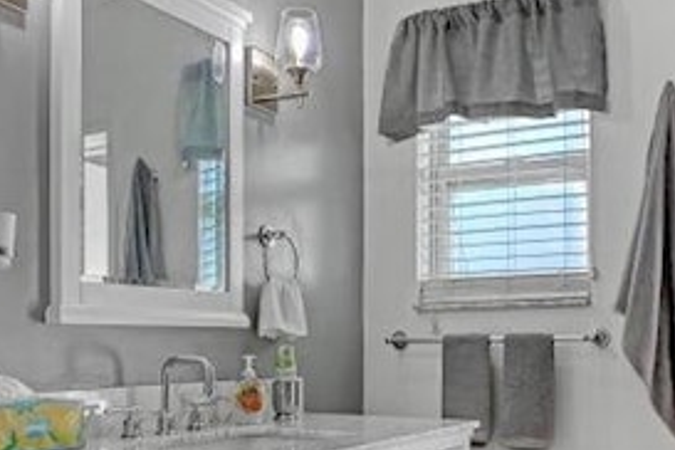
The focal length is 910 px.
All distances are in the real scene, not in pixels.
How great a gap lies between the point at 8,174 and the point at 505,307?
1.69 meters

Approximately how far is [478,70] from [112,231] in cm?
146

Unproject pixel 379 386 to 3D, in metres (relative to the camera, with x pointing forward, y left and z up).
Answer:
(3.24, -0.15, -0.59)

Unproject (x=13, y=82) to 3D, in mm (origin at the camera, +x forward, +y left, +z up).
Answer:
(2032, 689, 298)

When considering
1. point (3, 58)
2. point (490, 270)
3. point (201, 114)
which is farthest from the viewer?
point (490, 270)

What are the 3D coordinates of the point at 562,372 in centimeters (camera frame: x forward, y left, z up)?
(293, -75, -49)

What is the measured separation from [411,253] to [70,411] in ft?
5.42

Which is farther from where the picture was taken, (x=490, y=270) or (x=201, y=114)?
(x=490, y=270)

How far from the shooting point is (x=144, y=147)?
92.8 inches

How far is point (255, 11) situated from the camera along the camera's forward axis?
2868 mm

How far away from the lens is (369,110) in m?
3.39

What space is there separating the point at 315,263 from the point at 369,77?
31.0 inches

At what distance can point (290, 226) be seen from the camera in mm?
2928

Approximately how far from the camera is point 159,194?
94.2 inches

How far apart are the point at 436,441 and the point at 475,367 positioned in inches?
26.9

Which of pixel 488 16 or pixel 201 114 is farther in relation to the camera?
pixel 488 16

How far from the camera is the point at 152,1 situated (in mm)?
2419

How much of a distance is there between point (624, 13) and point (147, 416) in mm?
1962

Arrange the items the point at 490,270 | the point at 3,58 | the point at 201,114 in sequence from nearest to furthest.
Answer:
the point at 3,58 → the point at 201,114 → the point at 490,270

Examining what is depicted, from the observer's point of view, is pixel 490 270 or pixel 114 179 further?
pixel 490 270

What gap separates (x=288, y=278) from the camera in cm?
285

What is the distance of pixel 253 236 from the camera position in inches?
108

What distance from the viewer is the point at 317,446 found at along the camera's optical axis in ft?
6.56
